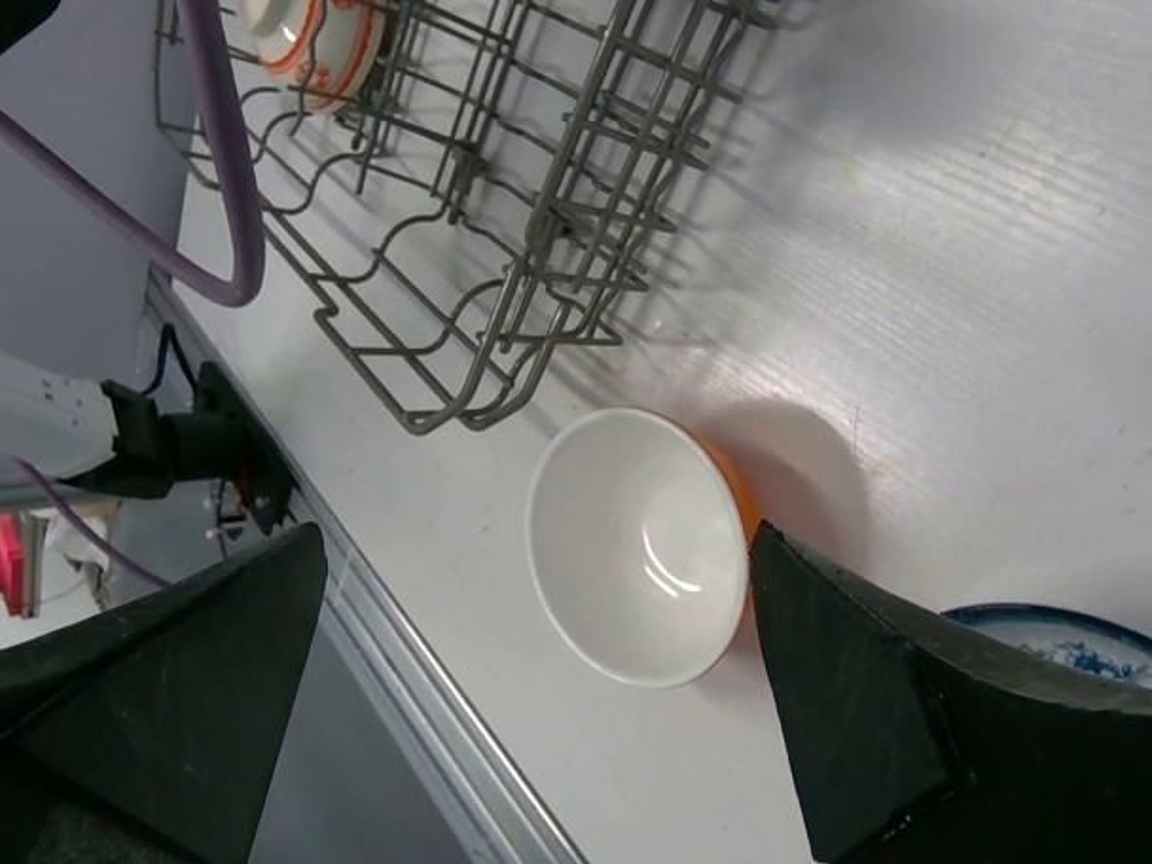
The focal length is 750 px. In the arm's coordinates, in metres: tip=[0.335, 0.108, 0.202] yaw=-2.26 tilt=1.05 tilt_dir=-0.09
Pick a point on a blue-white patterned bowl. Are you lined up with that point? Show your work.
Blue-white patterned bowl: at (1082, 643)
Going straight down, the gripper lands at: (897, 472)
Offset right in the image: about 0.069 m
Offset up in the image: about -0.039 m
Image right, in the arm's axes = (cos(yaw), sin(yaw)) = (cos(-2.26), sin(-2.26)) = (-0.636, -0.772)
Image up, in the arm's axes = (-sin(yaw), cos(yaw)) = (0.772, -0.636)
Move = offset right * image right + offset up * image up = 0.069 * (-0.636, -0.772) + (-0.039) * (0.772, -0.636) = (-0.074, -0.028) m
New position = tip + move = (0.335, 0.108) + (-0.074, -0.028) = (0.261, 0.080) m
Distance to move = sqrt((-0.074)^2 + (-0.028)^2) = 0.079 m
Lined up (within 0.02 m)? 0.079 >= 0.02, so no
